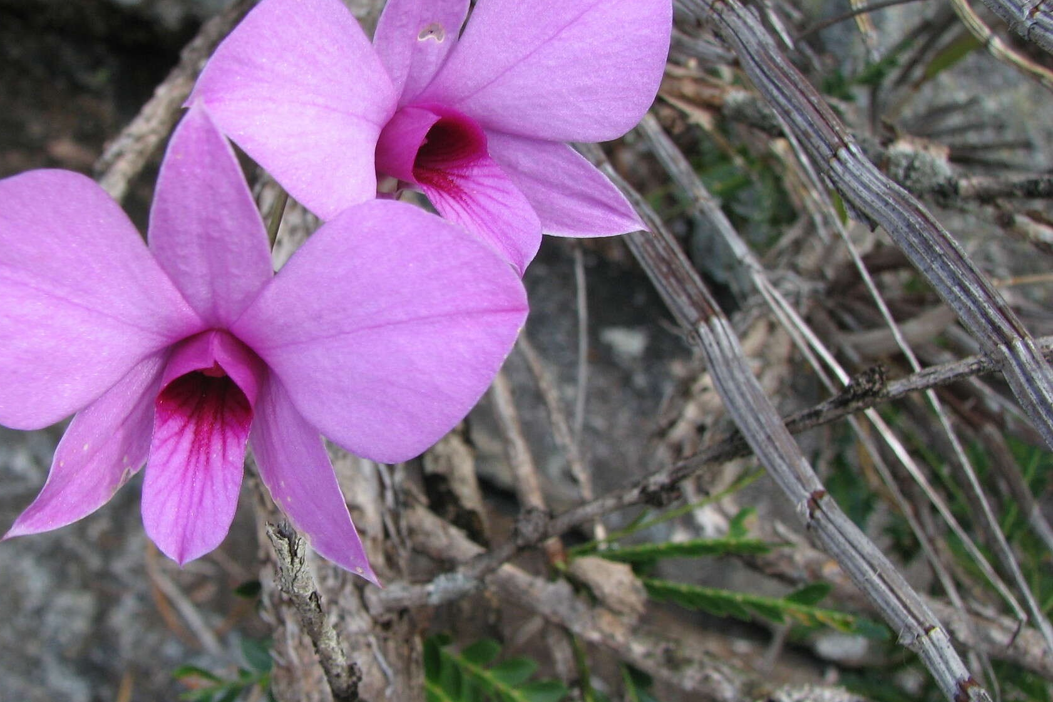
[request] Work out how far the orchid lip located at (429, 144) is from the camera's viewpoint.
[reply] Roughly 13.8 centimetres from the viewpoint.
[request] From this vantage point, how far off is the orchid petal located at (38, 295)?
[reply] It's 11.4 centimetres away.
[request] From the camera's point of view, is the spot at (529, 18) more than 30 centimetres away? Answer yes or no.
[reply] No.
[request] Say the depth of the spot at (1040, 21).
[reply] 12.3 centimetres.
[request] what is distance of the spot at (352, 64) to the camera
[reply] That's 12.2 centimetres.
